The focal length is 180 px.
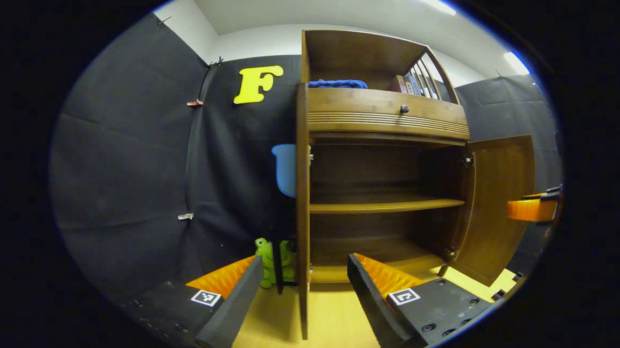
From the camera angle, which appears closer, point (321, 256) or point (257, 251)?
point (257, 251)

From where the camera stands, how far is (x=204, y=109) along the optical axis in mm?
840

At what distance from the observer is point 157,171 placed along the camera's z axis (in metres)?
0.567

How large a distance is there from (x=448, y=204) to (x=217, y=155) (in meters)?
1.078

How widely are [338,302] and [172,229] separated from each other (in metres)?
0.834

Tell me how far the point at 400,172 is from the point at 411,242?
406mm

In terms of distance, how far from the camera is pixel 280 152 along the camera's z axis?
87.1 cm

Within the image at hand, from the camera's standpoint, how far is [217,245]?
0.841 metres

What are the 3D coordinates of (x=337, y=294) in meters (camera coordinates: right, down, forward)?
(0.103, 0.485, 0.464)

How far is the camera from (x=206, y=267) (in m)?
0.765

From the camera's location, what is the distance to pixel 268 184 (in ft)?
2.927

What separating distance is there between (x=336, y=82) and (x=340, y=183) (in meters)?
0.506

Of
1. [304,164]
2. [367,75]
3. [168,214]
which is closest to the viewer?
[304,164]

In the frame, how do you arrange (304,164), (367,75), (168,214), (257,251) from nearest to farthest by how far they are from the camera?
(304,164) → (257,251) → (168,214) → (367,75)

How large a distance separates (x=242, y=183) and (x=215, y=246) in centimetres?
48.1

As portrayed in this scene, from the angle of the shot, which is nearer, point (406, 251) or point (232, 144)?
point (406, 251)

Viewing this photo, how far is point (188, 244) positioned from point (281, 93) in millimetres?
1120

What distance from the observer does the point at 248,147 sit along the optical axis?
34.66 inches

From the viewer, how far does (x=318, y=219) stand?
32.53 inches

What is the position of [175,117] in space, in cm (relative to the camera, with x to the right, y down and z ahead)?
(-70.7, -34.8, 65.7)

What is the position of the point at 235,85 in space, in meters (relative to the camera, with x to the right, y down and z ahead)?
(-0.455, -0.629, 0.869)

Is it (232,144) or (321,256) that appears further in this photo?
(232,144)

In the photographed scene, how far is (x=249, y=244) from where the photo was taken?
2.919 ft
